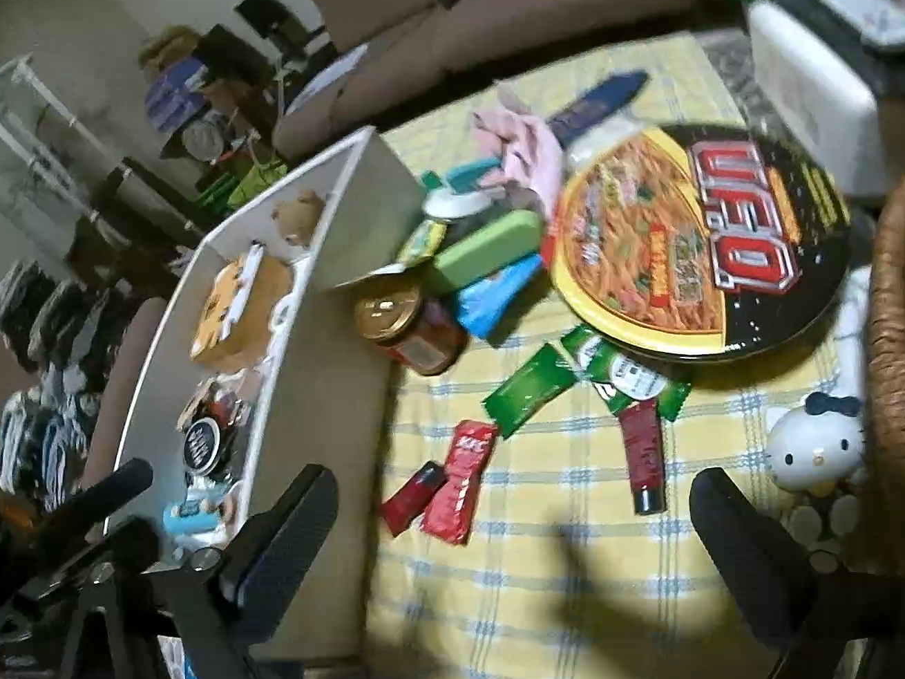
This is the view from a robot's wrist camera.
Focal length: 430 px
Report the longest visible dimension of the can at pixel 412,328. 7.8 cm
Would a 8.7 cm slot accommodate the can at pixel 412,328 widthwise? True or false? true
